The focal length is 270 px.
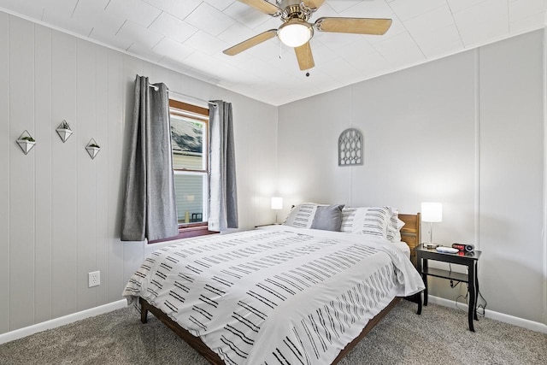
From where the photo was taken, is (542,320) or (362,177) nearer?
(542,320)

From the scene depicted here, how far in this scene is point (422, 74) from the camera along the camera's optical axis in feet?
9.71

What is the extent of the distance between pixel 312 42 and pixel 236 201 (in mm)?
2140

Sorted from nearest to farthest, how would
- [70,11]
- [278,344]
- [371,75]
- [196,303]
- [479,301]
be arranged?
1. [278,344]
2. [196,303]
3. [70,11]
4. [479,301]
5. [371,75]

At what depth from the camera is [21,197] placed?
2.16 m

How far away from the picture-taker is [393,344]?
2020 mm

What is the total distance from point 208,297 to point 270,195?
285cm

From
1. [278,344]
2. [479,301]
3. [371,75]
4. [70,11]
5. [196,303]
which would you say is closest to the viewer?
[278,344]

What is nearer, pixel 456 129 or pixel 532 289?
pixel 532 289

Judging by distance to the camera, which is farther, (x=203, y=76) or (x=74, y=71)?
(x=203, y=76)

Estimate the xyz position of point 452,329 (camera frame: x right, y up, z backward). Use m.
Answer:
(1.52, -1.25, -2.26)

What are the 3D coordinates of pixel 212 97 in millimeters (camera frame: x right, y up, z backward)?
(-821, 1148, -3562)

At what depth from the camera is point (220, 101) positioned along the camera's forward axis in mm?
3529

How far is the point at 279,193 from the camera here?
4.45m

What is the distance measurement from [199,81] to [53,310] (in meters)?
2.82

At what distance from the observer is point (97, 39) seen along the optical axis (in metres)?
2.52

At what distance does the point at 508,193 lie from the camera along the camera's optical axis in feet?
7.96

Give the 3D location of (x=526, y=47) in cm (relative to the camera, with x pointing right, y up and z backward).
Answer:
(226, 120, -237)

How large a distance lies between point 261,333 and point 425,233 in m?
2.41

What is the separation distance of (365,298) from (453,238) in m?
1.57

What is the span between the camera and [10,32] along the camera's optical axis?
83.2 inches

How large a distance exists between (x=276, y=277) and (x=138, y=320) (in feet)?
5.33

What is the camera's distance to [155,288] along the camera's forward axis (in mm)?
2002
